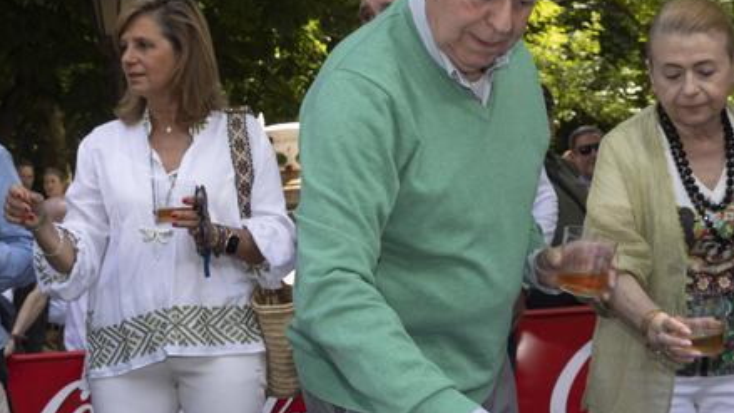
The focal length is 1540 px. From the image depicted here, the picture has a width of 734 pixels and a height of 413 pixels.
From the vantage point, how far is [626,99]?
23.7 metres

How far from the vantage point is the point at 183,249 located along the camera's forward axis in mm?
4802

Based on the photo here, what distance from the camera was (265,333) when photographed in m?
4.78

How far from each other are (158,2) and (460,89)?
82.0 inches

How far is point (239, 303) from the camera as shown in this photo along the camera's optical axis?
4.80 m

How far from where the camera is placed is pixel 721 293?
419 cm

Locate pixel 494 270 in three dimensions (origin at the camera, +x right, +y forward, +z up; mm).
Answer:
(273, 3309, -137)

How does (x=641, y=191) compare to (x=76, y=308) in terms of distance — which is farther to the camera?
(x=76, y=308)

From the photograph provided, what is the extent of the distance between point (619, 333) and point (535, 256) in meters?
0.85

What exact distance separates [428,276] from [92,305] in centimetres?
192

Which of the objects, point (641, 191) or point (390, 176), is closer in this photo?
point (390, 176)

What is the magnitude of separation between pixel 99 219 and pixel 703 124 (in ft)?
6.29

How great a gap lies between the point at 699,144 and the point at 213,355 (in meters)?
1.58

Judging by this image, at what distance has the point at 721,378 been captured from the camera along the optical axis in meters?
4.18

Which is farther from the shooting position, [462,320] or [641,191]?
[641,191]

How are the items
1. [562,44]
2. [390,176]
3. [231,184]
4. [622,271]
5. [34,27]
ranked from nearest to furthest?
[390,176] < [622,271] < [231,184] < [34,27] < [562,44]

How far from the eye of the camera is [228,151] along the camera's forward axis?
5030 mm

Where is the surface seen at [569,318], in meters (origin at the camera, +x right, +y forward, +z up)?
(0.91, 6.88, -0.50)

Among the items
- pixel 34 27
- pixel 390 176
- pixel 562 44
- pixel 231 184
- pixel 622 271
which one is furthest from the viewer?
pixel 562 44

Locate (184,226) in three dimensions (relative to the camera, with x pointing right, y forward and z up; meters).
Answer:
(-0.55, 4.62, -0.06)

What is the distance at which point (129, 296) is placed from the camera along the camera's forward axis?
478 centimetres

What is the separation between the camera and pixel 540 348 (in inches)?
272

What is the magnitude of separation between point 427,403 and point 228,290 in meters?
2.10
